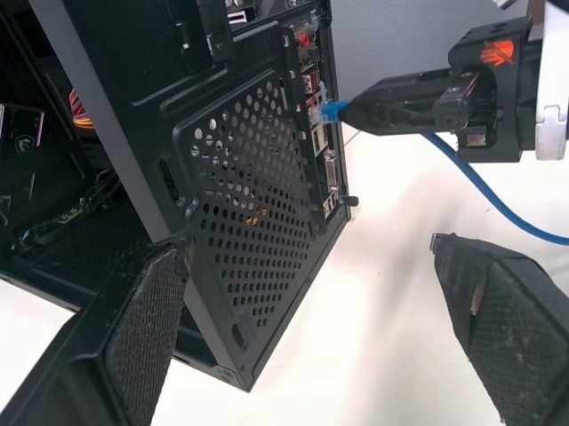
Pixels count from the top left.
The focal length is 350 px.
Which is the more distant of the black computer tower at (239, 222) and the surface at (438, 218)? The surface at (438, 218).
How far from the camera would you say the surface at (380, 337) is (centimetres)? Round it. Approx. 23 centimeters.
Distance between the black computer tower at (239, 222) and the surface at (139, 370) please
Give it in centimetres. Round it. Approx. 12 centimeters.
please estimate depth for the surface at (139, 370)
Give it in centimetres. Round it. Approx. 7 centimeters.
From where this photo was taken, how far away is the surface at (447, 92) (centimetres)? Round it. Approx. 15 centimeters.
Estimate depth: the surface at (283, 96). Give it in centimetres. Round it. Approx. 21 centimeters.
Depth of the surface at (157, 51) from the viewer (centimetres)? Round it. Approx. 13 centimeters.
